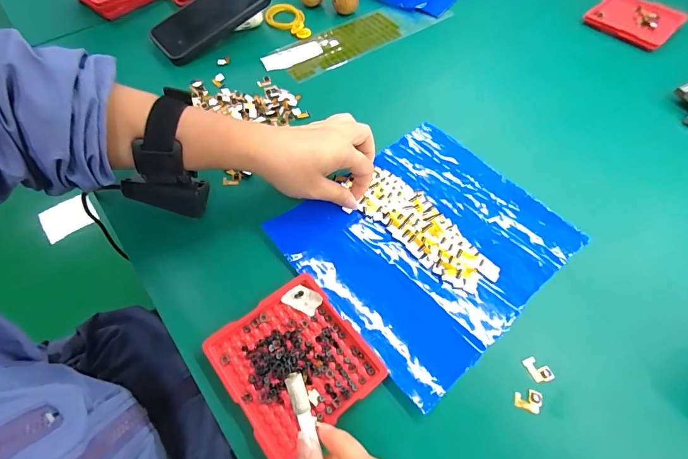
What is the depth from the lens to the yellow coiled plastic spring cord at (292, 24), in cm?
53.9
